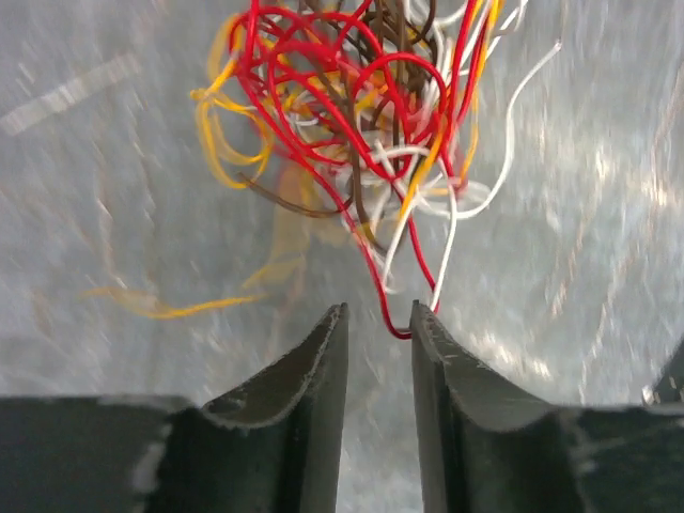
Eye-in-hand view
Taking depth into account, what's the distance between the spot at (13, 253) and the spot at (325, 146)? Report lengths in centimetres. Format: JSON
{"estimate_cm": 16.0}
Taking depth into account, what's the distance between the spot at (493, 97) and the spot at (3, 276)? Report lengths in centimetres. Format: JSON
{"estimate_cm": 24.8}
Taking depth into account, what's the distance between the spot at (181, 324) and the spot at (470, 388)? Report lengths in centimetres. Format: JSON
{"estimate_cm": 18.2}
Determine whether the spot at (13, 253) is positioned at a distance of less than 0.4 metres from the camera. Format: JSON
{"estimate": true}
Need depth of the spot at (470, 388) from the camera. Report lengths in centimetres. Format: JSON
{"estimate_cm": 8.1}
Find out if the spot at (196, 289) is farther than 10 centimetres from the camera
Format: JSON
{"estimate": true}
